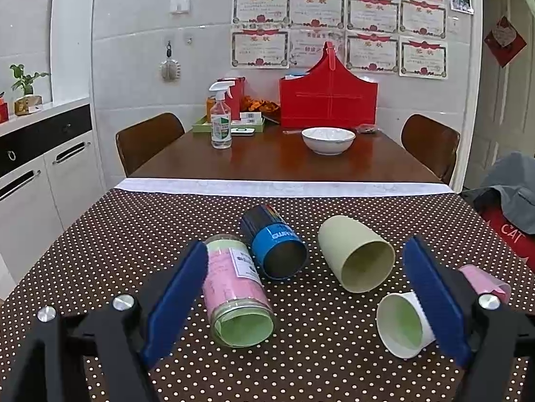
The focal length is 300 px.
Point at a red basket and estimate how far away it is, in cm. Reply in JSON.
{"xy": [328, 101], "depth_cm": 122.0}
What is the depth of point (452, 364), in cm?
23.7
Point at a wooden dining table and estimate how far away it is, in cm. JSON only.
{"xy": [283, 164], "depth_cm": 81.9}
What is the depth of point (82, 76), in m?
1.25
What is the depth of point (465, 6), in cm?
128.0
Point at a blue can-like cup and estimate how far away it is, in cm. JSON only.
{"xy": [275, 248], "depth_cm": 36.9}
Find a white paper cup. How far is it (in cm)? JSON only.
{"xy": [401, 325], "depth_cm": 28.8}
